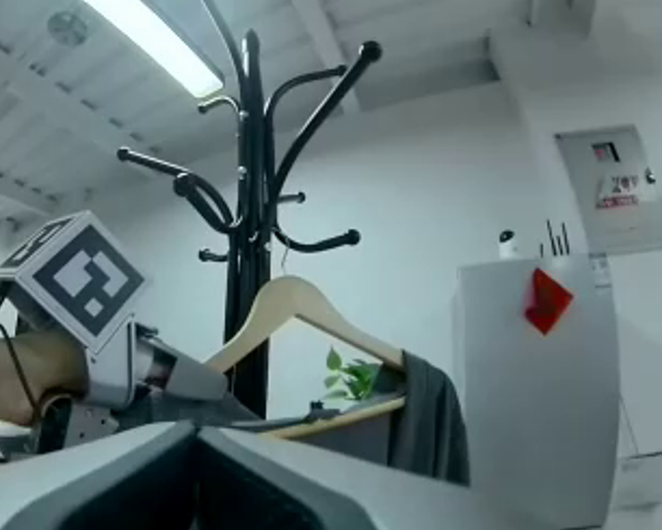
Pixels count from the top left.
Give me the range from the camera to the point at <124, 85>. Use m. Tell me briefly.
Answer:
Looks like 1.64 m.
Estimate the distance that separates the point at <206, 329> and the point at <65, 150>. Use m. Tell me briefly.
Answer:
Best guess: 2.07 m.
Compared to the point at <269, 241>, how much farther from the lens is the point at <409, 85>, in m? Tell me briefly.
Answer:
Close to 1.61 m.
